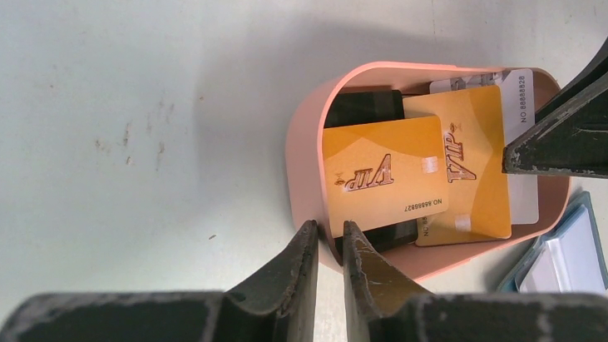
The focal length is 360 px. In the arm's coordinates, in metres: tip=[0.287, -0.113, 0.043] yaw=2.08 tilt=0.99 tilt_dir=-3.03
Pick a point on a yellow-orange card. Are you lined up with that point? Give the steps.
Yellow-orange card: at (384, 156)
Spot straight below the gripper: (292, 221)
Error right in the image ~ 0.043 m
Error up in the image ~ 0.033 m
Image right, in the arm's axes = (cos(yaw), sin(yaw)) = (cos(2.08), sin(2.08)) = (-0.487, 0.873)
Image up, in the arm's axes = (-sin(yaw), cos(yaw)) = (-0.873, -0.487)
Move = error right * image right + error up * image up = 0.043 * (-0.487, 0.873) + 0.033 * (-0.873, -0.487) = (-0.050, 0.021) m
Goal = tip + move = (0.287, -0.113) + (-0.050, 0.021) = (0.237, -0.092) m
Distance to move = sqrt((-0.050)**2 + 0.021**2) = 0.054 m
Lined up (within 0.02 m)? 0.054 >= 0.02, so no
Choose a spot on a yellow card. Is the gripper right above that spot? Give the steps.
Yellow card: at (475, 221)
Spot straight below the gripper: (292, 221)
Error right in the image ~ 0.096 m
Error up in the image ~ -0.002 m
Image right, in the arm's axes = (cos(yaw), sin(yaw)) = (cos(2.08), sin(2.08)) = (-0.487, 0.873)
Image up, in the arm's axes = (-sin(yaw), cos(yaw)) = (-0.873, -0.487)
Move = error right * image right + error up * image up = 0.096 * (-0.487, 0.873) + (-0.002) * (-0.873, -0.487) = (-0.045, 0.085) m
Goal = tip + move = (0.287, -0.113) + (-0.045, 0.085) = (0.242, -0.028) m
Distance to move = sqrt((-0.045)**2 + 0.085**2) = 0.096 m
Lined up (within 0.02 m)? 0.096 >= 0.02, so no
